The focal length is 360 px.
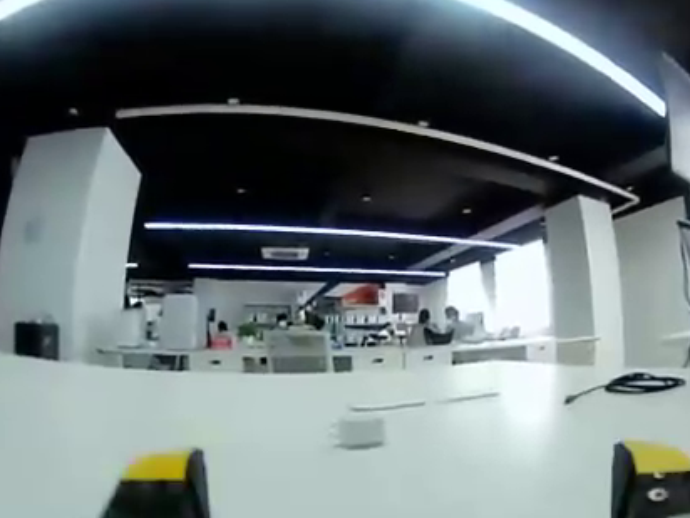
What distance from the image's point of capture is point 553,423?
0.360 meters

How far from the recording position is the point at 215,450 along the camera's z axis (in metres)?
0.343

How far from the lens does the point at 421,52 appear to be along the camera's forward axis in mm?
2287

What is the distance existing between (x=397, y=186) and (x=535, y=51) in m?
2.450

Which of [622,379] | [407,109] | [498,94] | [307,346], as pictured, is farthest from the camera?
[407,109]

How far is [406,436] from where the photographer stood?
395 mm

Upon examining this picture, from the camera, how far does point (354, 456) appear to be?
1.084 feet

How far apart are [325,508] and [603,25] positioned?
285.6cm

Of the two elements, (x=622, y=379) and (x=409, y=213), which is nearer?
(x=622, y=379)

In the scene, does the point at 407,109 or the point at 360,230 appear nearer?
the point at 407,109

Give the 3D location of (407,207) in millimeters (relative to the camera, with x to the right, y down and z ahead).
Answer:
(865, -733, 4864)

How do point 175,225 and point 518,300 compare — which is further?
point 518,300

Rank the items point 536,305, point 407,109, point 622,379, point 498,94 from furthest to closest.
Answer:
point 536,305
point 407,109
point 498,94
point 622,379

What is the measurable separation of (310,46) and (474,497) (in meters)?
2.695

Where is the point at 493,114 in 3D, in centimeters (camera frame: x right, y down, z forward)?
(132.4, -137.7, 289.6)

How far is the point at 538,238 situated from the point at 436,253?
1.835 metres

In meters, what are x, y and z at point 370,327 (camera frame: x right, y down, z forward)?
(0.433, 1.168, 5.948)

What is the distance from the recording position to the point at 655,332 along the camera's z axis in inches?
137.15

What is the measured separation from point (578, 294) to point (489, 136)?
2437 mm

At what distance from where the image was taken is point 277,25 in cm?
203.3

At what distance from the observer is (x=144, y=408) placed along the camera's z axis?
1.670 ft

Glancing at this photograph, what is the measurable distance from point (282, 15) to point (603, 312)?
185.67 inches

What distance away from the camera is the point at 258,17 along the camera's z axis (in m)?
1.943
